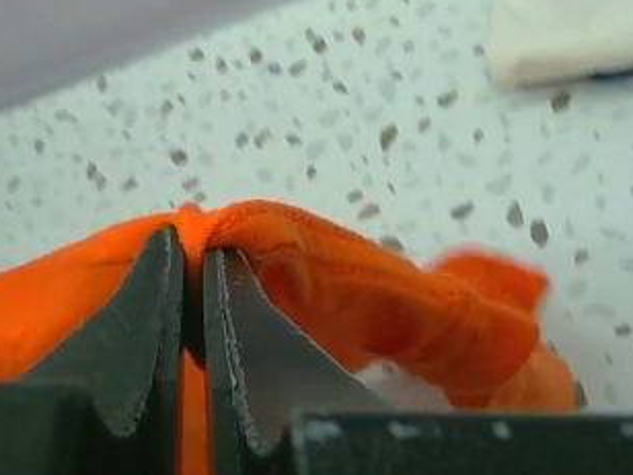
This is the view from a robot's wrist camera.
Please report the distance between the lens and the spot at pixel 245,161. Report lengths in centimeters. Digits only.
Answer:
76.1
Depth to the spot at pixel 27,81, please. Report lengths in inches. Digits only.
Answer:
37.3
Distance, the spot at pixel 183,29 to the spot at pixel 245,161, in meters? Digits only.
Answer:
0.207
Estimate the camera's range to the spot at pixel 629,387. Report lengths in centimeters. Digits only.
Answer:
55.2
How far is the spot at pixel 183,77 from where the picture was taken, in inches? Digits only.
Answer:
33.3
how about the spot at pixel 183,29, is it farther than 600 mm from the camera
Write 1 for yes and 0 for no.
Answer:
1
